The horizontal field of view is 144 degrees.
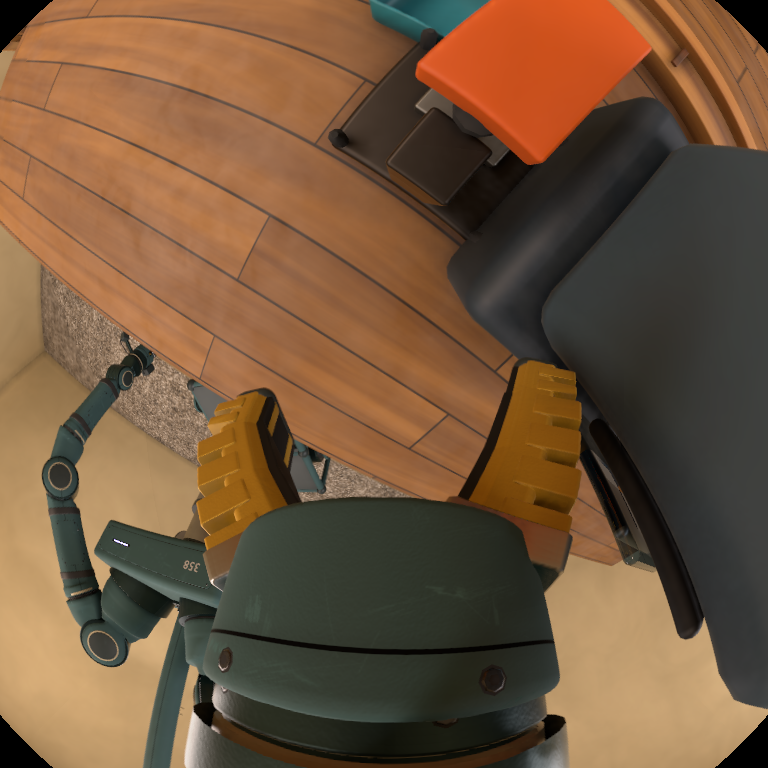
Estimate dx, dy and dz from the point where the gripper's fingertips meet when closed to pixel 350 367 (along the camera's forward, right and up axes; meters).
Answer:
(0.141, -0.031, 0.025)

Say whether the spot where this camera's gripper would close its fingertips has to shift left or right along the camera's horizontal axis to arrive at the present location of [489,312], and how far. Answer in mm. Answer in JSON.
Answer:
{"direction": "right", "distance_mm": 47}

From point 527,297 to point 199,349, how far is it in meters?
0.273

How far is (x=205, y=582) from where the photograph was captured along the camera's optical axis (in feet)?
1.100

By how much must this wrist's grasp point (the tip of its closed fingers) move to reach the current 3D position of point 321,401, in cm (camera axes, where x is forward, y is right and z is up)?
(16.4, -6.1, -0.5)

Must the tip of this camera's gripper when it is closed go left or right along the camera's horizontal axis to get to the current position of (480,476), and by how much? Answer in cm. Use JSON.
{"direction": "right", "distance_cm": 2.0}

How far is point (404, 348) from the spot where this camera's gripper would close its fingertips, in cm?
13.6

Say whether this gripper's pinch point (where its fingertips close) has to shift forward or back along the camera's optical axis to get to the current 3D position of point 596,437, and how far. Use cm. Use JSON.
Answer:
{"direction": "back", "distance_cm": 3.4}

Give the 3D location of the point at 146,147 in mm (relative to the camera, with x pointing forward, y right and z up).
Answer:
(142, -196, 195)

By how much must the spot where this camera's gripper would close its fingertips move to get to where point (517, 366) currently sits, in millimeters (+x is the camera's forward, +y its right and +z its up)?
(-13, 47, 17)

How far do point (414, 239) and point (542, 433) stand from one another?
17.0 cm

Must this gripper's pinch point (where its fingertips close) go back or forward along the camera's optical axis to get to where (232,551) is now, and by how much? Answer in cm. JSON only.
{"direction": "back", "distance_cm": 6.5}

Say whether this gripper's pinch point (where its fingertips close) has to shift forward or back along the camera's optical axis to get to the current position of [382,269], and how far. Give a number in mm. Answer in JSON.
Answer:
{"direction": "forward", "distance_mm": 93}

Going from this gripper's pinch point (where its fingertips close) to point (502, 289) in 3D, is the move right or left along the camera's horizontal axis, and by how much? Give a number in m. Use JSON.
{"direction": "right", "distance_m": 0.051}

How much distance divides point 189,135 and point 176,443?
6.593 feet

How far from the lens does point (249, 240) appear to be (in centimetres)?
19.8

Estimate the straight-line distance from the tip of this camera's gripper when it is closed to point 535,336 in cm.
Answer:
8.3

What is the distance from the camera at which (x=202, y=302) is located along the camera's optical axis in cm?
22.6

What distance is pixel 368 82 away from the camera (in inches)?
5.16

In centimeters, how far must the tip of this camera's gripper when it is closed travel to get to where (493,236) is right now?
10.9
